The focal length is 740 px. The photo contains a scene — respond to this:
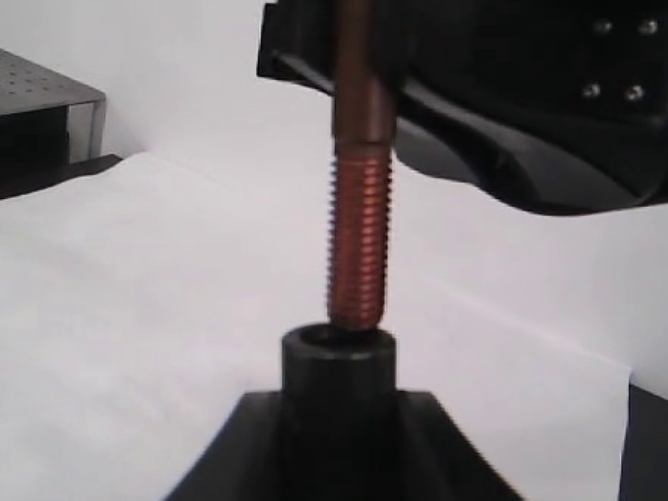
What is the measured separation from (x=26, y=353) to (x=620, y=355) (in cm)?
52.4

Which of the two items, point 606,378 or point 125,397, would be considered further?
point 606,378

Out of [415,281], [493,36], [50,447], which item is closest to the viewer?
[493,36]

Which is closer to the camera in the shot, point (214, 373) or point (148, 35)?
point (214, 373)

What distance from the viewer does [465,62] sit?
130mm

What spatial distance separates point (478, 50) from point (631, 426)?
575 mm

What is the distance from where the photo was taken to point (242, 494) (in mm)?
85

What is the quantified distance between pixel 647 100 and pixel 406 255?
2.087 feet

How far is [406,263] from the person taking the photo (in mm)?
774

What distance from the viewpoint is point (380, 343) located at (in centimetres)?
10.7

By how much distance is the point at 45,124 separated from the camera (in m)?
0.80

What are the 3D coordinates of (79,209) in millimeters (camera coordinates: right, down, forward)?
(-242, -39, 707)

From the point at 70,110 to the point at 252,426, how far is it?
793mm

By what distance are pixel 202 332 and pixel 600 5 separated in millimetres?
484

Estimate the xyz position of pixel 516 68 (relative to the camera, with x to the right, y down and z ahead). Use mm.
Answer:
(33, -32, 133)

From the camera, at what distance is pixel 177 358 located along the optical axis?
0.54 metres

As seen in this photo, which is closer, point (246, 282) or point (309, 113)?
point (246, 282)

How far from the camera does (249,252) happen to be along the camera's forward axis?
71.8 cm

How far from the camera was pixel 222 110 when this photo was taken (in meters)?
0.81

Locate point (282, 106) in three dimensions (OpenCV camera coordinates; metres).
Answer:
(-0.053, -0.150, 0.773)

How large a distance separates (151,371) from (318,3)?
17.81 inches

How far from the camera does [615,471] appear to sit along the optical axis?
565 millimetres

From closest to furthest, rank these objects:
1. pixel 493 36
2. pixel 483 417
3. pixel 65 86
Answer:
pixel 493 36 → pixel 483 417 → pixel 65 86
